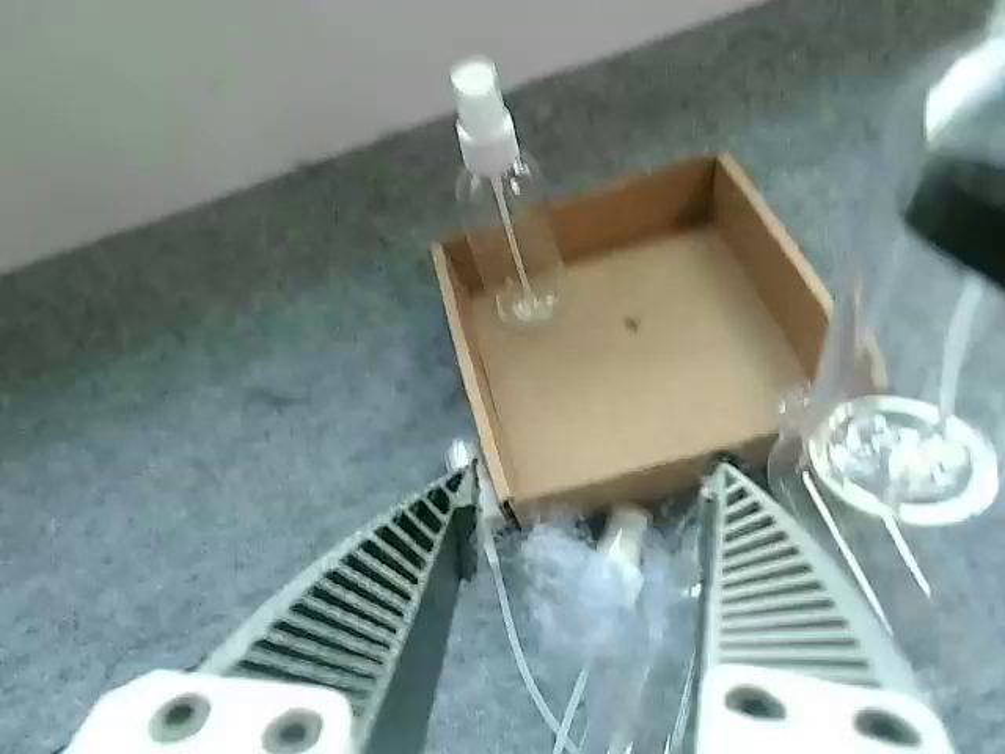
Which lateral direction should the cardboard box near 696,310 be displaced in so that it is horizontally centred in the frame, the camera remaining stationary? Format: JSON
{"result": "left"}
Would the bottle near 500,184 be narrow enough for fingers opened to 3 in? Format: JSON
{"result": true}
Is the bottle near 500,184 on the right-hand or left-hand side of the cardboard box near 696,310 in this picture? Format: JSON
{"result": "left"}
In the image, going from the bottle near 500,184 to the cardboard box near 696,310, is the direction up or down? Format: JSON
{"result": "down"}
